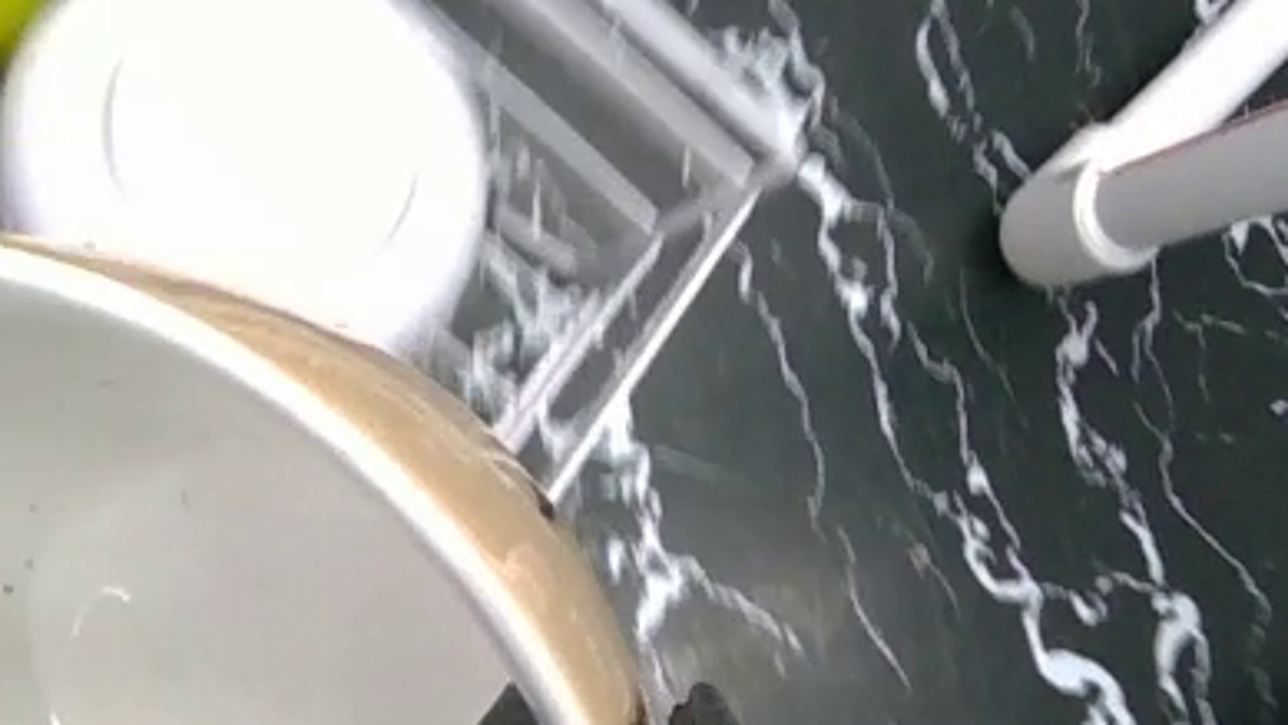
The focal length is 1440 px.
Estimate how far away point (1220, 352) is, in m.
0.482
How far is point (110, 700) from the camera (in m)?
0.177
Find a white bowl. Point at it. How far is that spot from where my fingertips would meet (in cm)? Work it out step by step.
Where the fingertips would meet: pixel (617, 701), depth ≈ 14.9 cm
White bowl: pixel (230, 137), depth ≈ 27.4 cm
Forward = object depth - fingertip depth = 27.4 - 14.9 = 12.5 cm
Right of the fingertips ≈ -7.6 cm
Down from the fingertips ≈ -9.3 cm
Straight-line distance = sqrt(forward^2 + right^2 + down^2) = sqrt(12.5^2 + (-7.6)^2 + (-9.3)^2) = 17.3 cm
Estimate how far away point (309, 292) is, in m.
0.284
